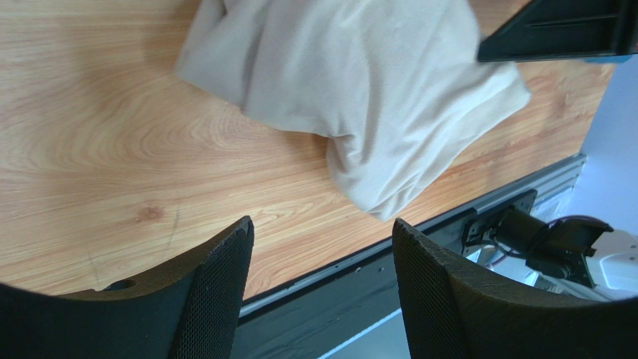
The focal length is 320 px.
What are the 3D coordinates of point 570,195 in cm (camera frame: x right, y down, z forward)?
(55.4, 2.8, 71.7)

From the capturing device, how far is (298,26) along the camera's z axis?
6.76 inches

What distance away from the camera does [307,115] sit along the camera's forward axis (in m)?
0.201

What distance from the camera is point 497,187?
50.3 cm

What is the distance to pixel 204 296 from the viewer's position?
0.087 m

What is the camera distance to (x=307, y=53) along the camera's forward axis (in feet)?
0.594

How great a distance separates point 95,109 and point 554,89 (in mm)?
558

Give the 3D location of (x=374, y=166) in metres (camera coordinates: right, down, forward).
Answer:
(0.039, -0.012, 0.247)

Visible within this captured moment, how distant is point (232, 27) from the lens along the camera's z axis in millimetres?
167

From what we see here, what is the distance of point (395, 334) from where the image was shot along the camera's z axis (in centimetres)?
50.2

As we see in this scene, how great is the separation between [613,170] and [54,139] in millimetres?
874

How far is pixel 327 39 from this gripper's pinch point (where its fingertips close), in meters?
0.105

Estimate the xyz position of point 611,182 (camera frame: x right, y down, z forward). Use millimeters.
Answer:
(591, 0, 657)

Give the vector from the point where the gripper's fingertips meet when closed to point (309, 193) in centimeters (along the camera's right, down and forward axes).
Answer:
(-1.2, -1.0, 14.3)

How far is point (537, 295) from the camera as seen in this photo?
0.068 m

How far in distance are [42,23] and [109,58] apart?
0.094 ft

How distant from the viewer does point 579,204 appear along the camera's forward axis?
715 millimetres

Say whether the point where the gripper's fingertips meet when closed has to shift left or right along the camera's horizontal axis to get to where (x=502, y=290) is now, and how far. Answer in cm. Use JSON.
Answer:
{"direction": "right", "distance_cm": 4.1}

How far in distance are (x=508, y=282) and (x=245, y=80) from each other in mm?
159

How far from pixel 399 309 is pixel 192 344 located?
447 millimetres

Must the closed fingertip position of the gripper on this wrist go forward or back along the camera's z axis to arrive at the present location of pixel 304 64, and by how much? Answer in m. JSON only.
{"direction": "forward", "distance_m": 0.034}

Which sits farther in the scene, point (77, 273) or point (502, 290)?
point (77, 273)

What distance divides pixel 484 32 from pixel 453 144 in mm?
146

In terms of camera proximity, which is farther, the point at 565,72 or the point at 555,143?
the point at 555,143

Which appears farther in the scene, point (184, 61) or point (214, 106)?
point (214, 106)

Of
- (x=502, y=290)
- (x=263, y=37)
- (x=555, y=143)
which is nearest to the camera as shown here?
(x=502, y=290)

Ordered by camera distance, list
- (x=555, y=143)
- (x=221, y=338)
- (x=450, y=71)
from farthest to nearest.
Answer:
1. (x=555, y=143)
2. (x=450, y=71)
3. (x=221, y=338)
